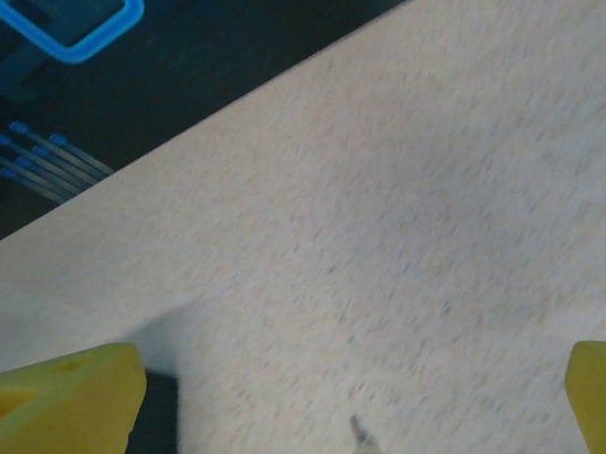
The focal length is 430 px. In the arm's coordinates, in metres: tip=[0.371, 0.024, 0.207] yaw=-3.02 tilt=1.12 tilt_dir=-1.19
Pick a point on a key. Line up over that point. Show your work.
Key: at (363, 442)
Spot straight below the gripper: (520, 442)
Error right in the picture ≈ -0.096 m
Error up in the picture ≈ 0.005 m
Picture right, in the arm's axes = (cos(yaw), sin(yaw)) = (cos(-3.02), sin(-3.02)) = (-0.993, -0.121)
Picture up, in the arm's axes = (-sin(yaw), cos(yaw)) = (0.121, -0.993)
Move = error right * picture right + error up * picture up = -0.096 * (-0.993, -0.121) + 0.005 * (0.121, -0.993) = (0.096, 0.007) m
Goal = tip + move = (0.371, 0.024) + (0.096, 0.007) = (0.467, 0.031) m
Length of the move = sqrt(0.096^2 + 0.007^2) = 0.096 m
Lined up before the move (within 0.02 m)? 0.096 >= 0.02, so no
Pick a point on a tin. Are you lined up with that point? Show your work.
Tin: at (159, 420)
Spot straight below the gripper: (520, 442)
Error right in the picture ≈ -0.284 m
Error up in the picture ≈ 0.029 m
Picture right, in the arm's axes = (cos(yaw), sin(yaw)) = (cos(-3.02), sin(-3.02)) = (-0.993, -0.121)
Picture up, in the arm's axes = (-sin(yaw), cos(yaw)) = (0.121, -0.993)
Move = error right * picture right + error up * picture up = -0.284 * (-0.993, -0.121) + 0.029 * (0.121, -0.993) = (0.286, 0.006) m
Goal = tip + move = (0.371, 0.024) + (0.286, 0.006) = (0.657, 0.030) m
Length of the move = sqrt(0.286^2 + 0.006^2) = 0.286 m
Lined up (within 0.02 m)? 0.286 >= 0.02, so no
